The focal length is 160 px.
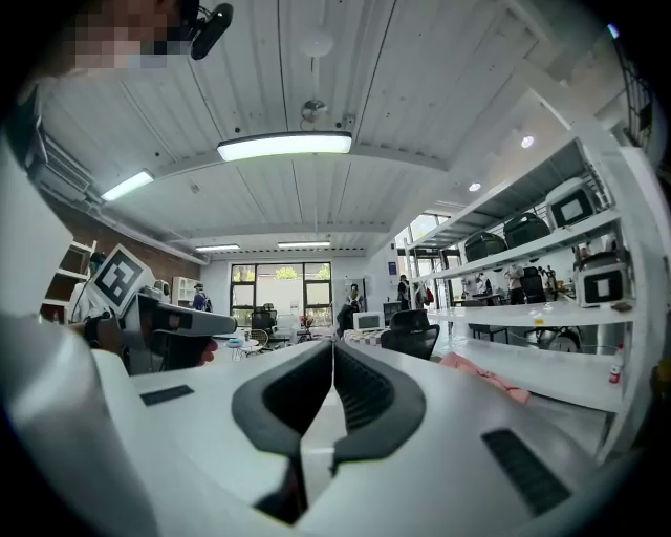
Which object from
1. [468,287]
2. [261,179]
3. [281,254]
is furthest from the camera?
[281,254]

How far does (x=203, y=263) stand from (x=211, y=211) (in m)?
2.863

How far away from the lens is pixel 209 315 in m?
0.159

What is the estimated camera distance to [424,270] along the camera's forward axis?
532.9 cm

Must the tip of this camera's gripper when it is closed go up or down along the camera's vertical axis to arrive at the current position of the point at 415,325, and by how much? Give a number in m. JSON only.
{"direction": "down", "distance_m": 0.419}

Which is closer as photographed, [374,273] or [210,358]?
[210,358]

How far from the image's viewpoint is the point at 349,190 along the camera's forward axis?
88.89 inches

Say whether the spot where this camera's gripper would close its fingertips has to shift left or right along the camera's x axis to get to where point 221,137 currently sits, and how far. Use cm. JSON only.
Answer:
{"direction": "left", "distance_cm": 115.5}

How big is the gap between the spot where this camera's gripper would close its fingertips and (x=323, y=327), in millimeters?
4791

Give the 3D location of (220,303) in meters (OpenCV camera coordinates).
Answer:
(-3.694, 1.303, 4.345)

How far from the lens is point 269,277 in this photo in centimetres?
493.2

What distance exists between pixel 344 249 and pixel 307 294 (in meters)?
1.893

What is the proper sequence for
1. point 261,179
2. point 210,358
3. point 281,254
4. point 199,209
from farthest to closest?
point 281,254 > point 199,209 > point 261,179 > point 210,358

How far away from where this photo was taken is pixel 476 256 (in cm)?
105.4

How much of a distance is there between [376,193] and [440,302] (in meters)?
4.743

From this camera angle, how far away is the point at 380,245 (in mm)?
4093

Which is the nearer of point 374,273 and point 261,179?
point 261,179

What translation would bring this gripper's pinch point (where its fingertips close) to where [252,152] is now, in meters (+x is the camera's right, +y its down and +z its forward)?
(-0.712, -1.013, 0.998)

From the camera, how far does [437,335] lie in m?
1.084

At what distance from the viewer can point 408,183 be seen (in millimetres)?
2080

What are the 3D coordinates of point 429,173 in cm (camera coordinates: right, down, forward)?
(132.5, -126.4, 184.6)

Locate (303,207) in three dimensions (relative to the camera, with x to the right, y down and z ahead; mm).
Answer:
(-553, -982, 2630)

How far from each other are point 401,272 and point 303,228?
3.680m

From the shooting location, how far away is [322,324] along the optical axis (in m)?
4.721

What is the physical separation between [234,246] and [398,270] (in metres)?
4.877

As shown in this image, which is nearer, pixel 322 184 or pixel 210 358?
pixel 210 358

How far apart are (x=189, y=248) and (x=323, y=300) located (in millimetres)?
4401
